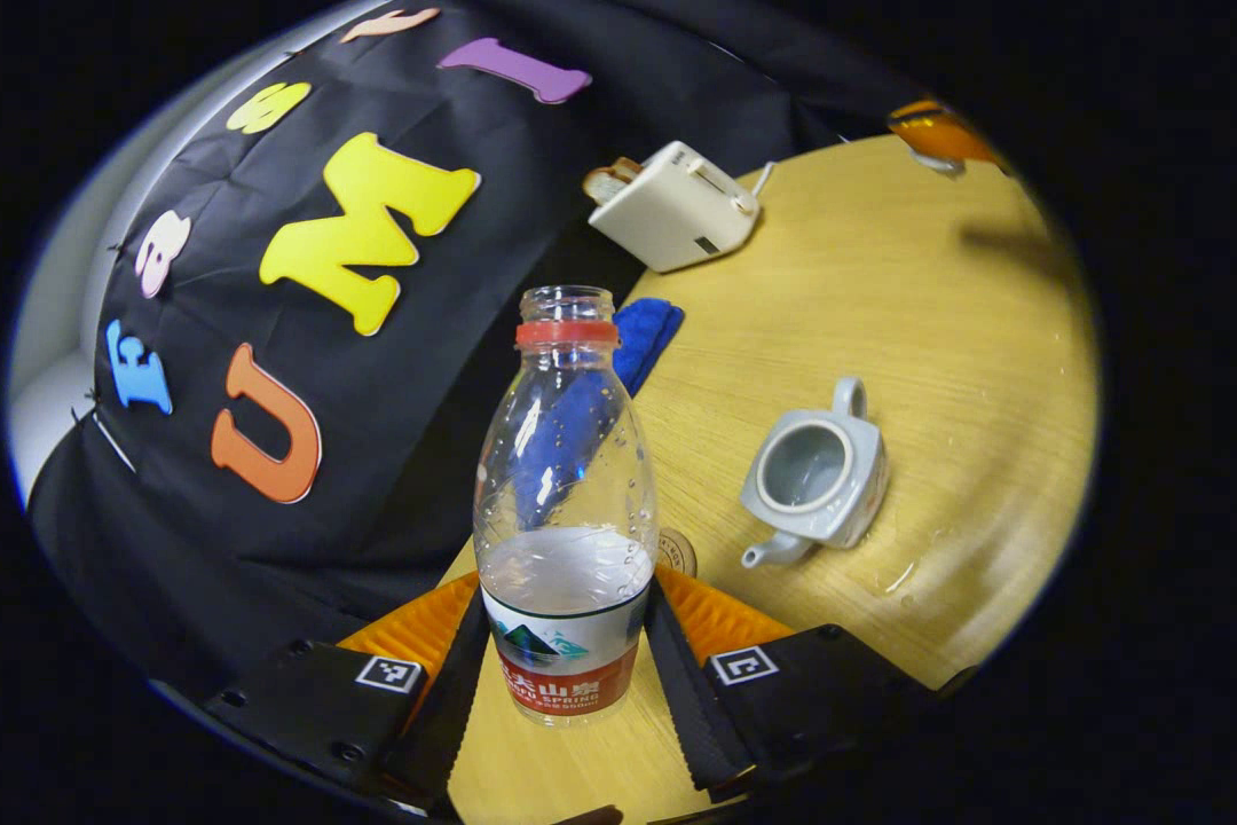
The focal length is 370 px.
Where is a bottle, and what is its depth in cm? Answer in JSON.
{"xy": [562, 485], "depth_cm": 9.3}
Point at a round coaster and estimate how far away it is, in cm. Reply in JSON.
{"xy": [675, 545], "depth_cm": 21.3}
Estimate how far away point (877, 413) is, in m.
0.139
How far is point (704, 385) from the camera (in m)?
0.294
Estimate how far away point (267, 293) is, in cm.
43.5
